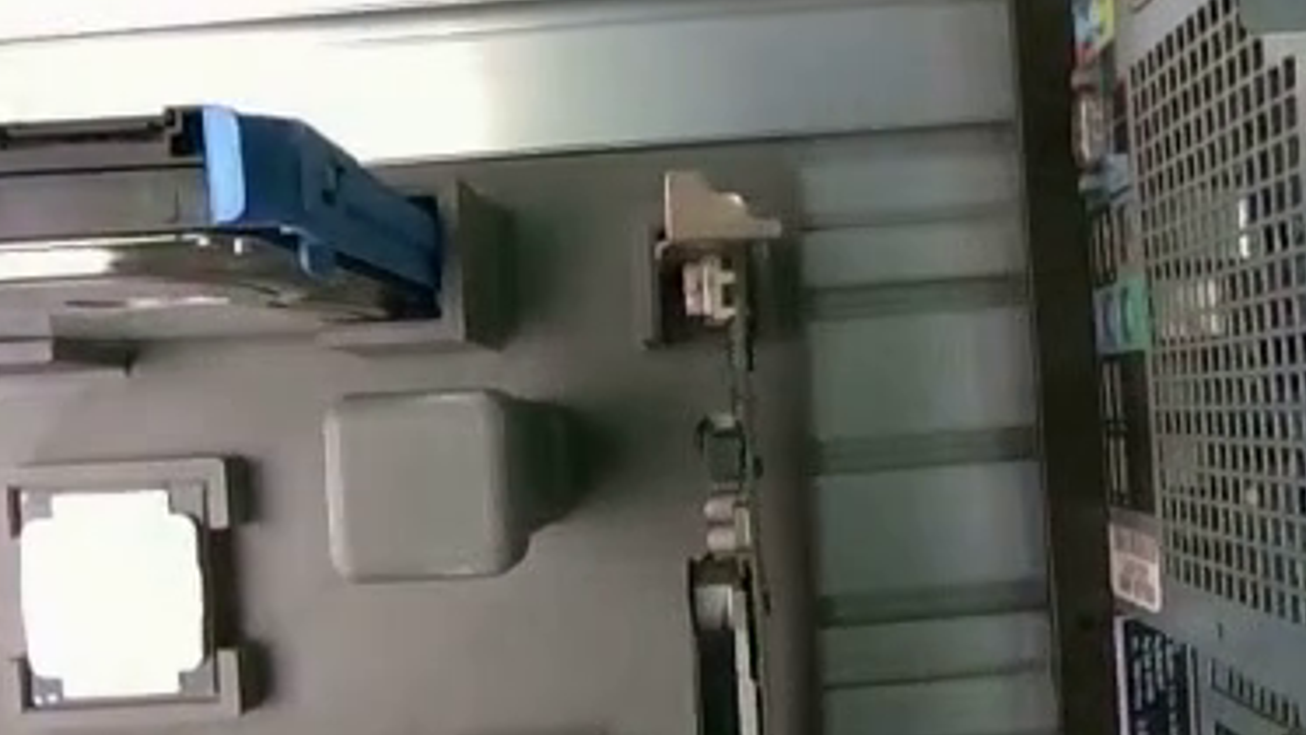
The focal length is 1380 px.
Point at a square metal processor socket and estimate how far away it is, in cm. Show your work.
Position in the image: (120, 610)
Edges: (118, 463), (132, 708)
Span in the image = sqrt((132 - 118)^2 + (708 - 463)^2) = 245 px
Physical span: about 6.1 cm
Distance = focal length * physical span / span in the image = 1380 * 6.1 / 245 = 34.4 cm
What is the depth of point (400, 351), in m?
0.335
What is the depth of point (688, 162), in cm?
35.3
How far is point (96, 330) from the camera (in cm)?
31.1
